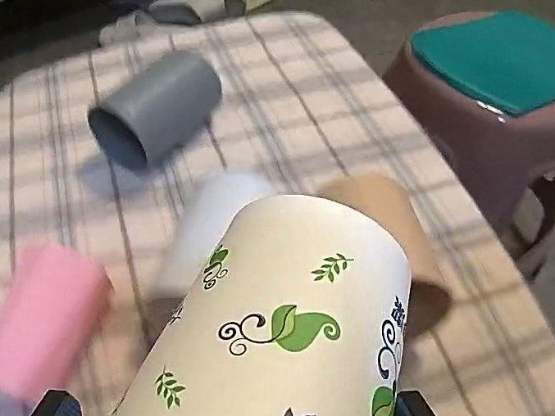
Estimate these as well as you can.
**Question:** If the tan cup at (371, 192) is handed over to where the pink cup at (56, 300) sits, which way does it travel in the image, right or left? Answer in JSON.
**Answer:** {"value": "left"}

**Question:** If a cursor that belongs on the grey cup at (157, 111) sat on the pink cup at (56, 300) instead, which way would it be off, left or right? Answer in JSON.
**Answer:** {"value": "left"}

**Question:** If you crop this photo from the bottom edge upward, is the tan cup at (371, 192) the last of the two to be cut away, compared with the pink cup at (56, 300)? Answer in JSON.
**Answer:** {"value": "yes"}

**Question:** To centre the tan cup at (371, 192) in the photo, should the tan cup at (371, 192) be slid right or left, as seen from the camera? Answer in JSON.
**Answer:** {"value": "left"}

